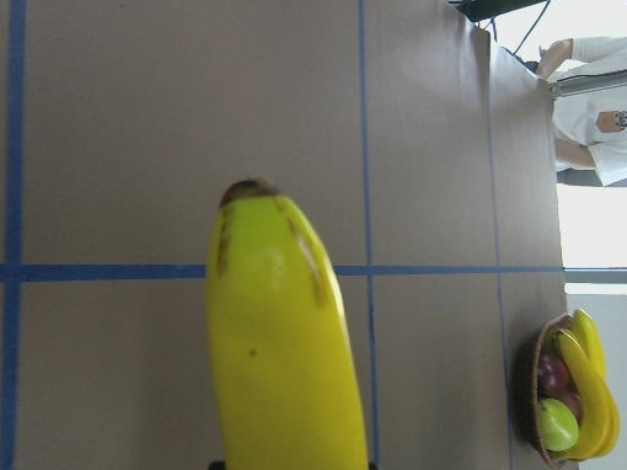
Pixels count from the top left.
depth at the banana at (285, 385): 14.1 centimetres
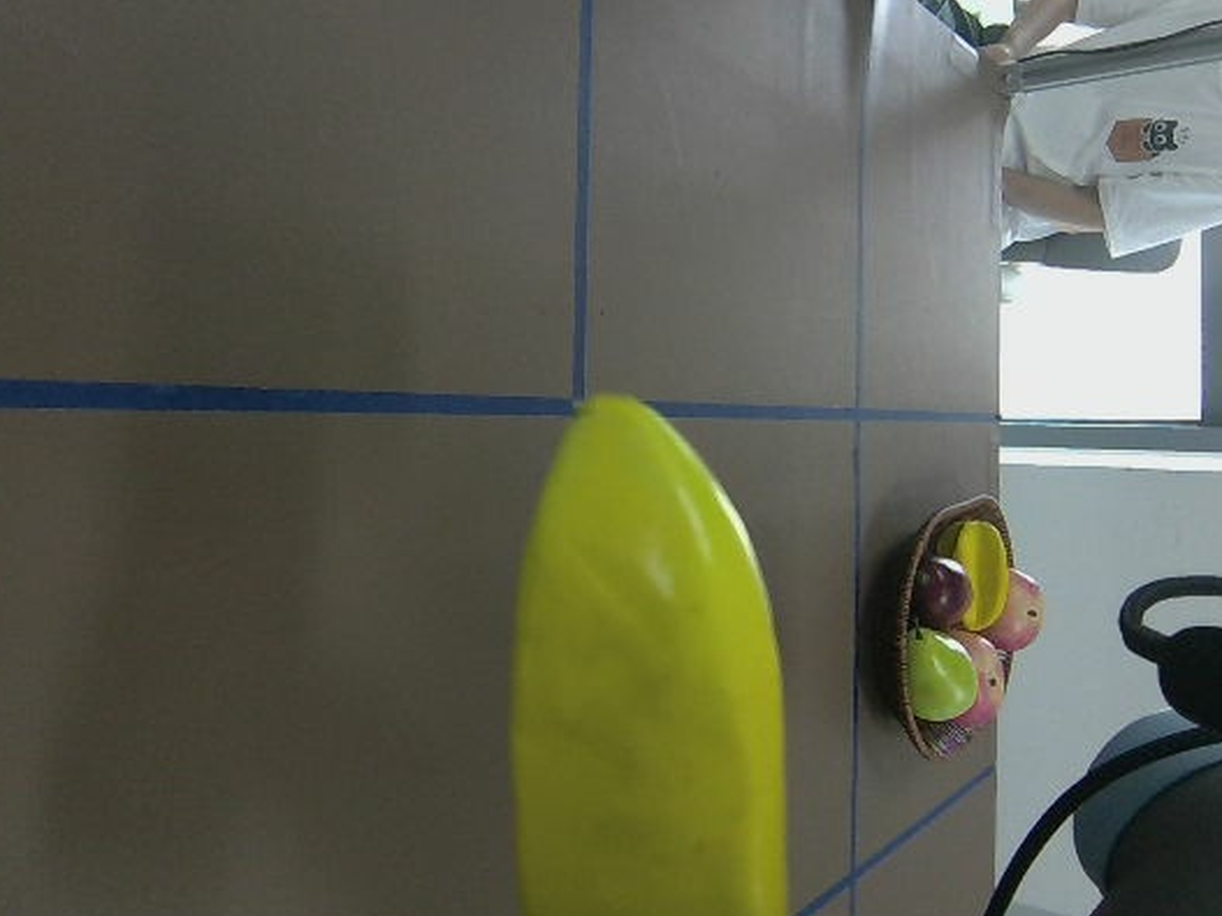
depth at the apple at (940, 585): 94.5 centimetres
